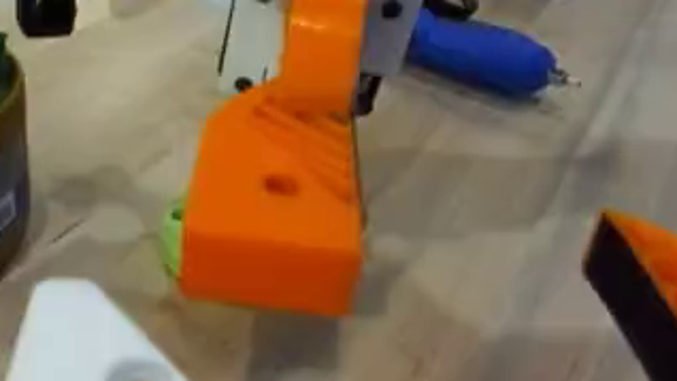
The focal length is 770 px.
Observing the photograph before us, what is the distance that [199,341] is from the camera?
1.246 ft

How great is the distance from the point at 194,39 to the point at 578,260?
14.36 inches

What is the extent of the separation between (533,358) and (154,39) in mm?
417

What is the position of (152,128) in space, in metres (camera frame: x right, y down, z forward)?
(-0.132, -0.044, 0.536)

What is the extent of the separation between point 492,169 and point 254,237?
0.390 meters

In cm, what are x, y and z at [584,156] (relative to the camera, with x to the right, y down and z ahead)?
(16.4, -2.3, 55.1)

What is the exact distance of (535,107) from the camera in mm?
602

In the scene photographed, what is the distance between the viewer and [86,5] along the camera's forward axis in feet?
2.295

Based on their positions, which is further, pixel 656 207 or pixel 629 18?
pixel 629 18

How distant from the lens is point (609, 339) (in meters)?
0.412

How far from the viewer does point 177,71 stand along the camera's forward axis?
1.992 ft

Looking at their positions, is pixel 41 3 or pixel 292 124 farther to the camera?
pixel 41 3

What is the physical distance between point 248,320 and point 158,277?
0.058 metres

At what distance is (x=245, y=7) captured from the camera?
29.1cm

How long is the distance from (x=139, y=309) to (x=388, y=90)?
291mm

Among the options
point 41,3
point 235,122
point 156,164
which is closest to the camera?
point 235,122

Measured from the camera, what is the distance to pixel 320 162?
0.611 feet

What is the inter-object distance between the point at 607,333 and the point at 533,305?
3.7 centimetres

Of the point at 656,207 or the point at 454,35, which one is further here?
the point at 454,35

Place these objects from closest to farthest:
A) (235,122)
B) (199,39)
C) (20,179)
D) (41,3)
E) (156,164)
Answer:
(235,122) < (41,3) < (20,179) < (156,164) < (199,39)

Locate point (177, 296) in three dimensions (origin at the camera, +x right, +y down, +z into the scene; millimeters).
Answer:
(-85, 56, 403)

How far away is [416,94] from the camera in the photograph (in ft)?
1.991

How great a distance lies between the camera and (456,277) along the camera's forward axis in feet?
1.439
